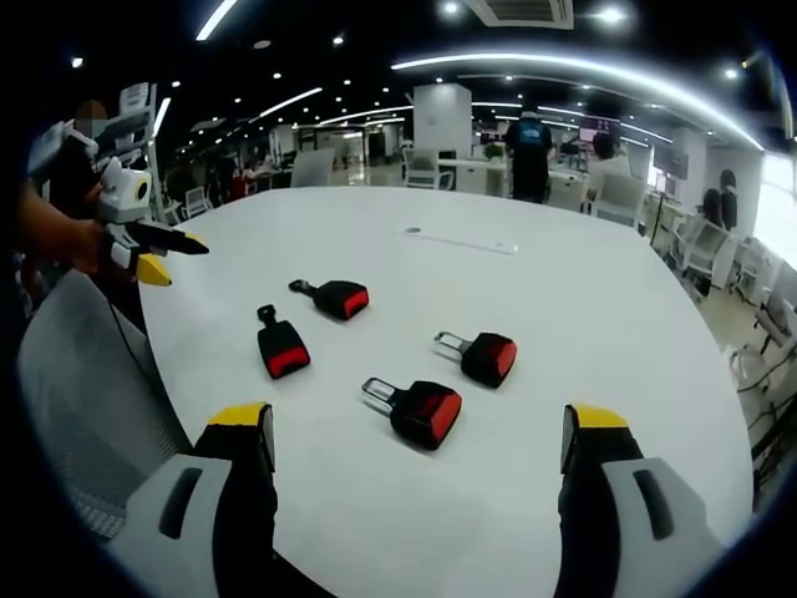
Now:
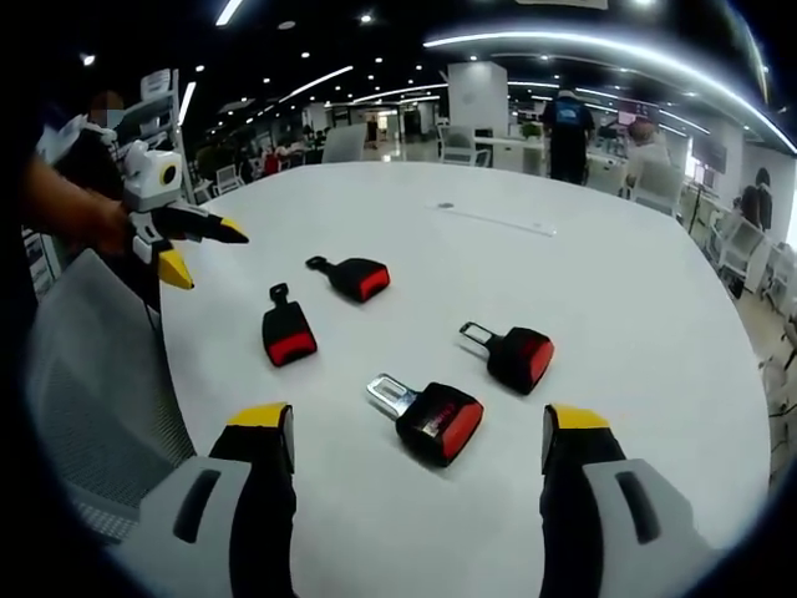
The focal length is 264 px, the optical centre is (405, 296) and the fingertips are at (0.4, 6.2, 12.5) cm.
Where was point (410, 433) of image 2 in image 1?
[403, 423]
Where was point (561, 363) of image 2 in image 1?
[524, 361]
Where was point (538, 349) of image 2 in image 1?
[503, 350]
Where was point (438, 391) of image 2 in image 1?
[423, 387]
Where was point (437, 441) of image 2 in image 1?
[427, 427]
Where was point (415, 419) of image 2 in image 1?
[405, 412]
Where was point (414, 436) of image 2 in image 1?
[406, 426]
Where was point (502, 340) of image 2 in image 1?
[471, 345]
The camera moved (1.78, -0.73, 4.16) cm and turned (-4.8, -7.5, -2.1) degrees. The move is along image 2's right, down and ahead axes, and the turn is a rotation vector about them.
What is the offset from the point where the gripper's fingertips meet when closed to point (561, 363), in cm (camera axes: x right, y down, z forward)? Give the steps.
Match in image 1: (524, 361)
Lens distortion: too large to triangulate
Estimated depth ≈ 21.5 cm
Right of the camera ≈ 14.9 cm
Down from the camera ≈ 6.4 cm
Offset = (right, down, depth) - fingertips = (14.9, 6.4, 21.5) - (0.4, 6.2, 12.5) = (14.5, 0.2, 9.0) cm
Between the fingers? no
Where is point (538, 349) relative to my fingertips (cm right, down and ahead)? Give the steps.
Match in image 1: (503, 350)
Lens distortion: too large to triangulate
Estimated depth ≈ 20.0 cm
Right of the camera ≈ 11.3 cm
Down from the camera ≈ 4.5 cm
Offset = (right, down, depth) - fingertips = (11.3, 4.5, 20.0) - (0.4, 6.2, 12.5) = (10.9, -1.7, 7.5) cm
Between the fingers? no
